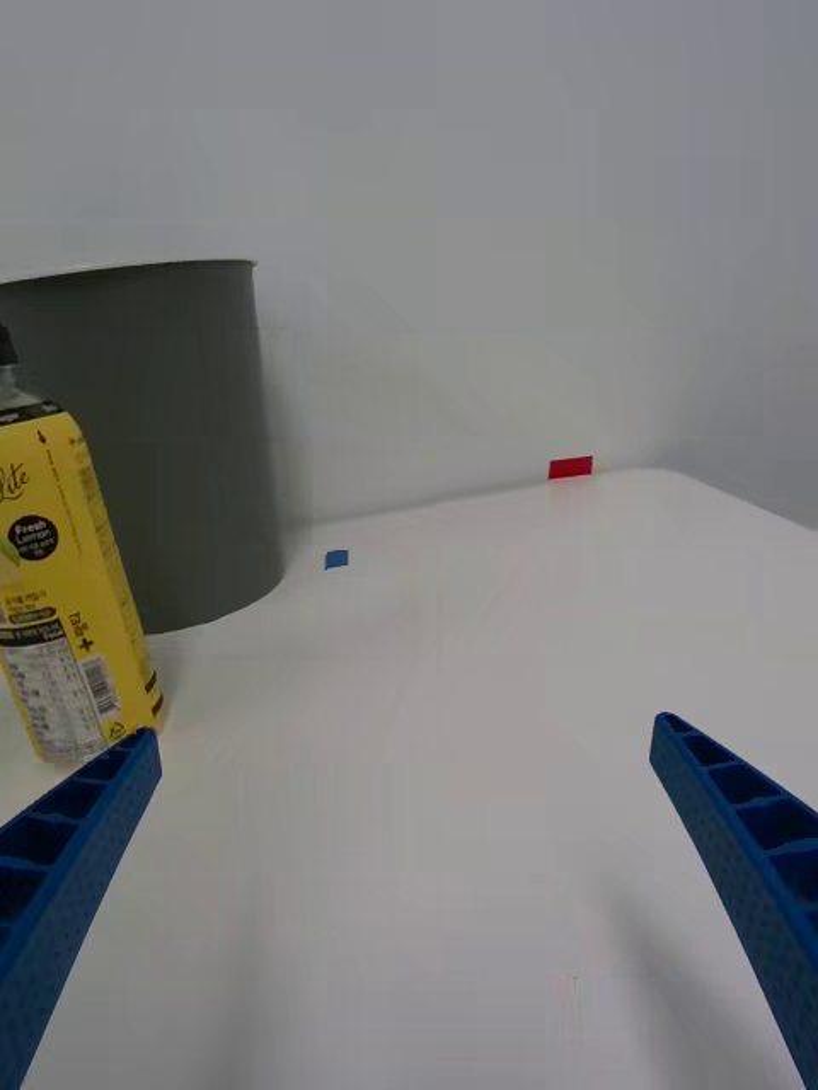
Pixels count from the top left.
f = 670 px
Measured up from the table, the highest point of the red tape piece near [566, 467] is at 1.6 centimetres.
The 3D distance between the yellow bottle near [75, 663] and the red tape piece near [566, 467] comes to 49.3 centimetres.
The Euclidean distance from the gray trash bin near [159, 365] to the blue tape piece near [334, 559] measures 20.8 centimetres.
